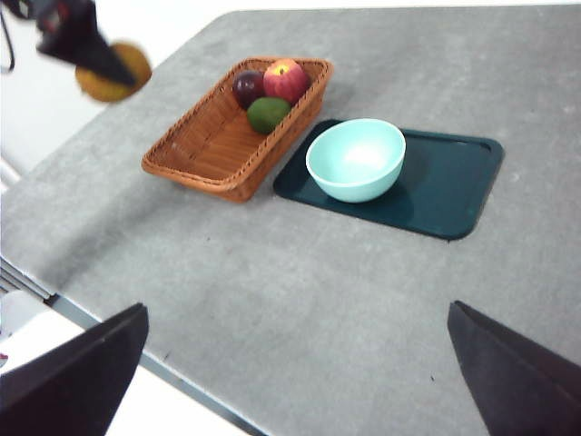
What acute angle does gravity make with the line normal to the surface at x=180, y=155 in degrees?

75

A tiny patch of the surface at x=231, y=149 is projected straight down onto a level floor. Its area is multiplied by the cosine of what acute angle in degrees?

1

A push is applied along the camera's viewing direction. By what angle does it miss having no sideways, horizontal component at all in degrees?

44

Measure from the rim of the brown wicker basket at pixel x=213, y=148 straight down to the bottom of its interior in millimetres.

55

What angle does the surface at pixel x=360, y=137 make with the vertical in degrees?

28

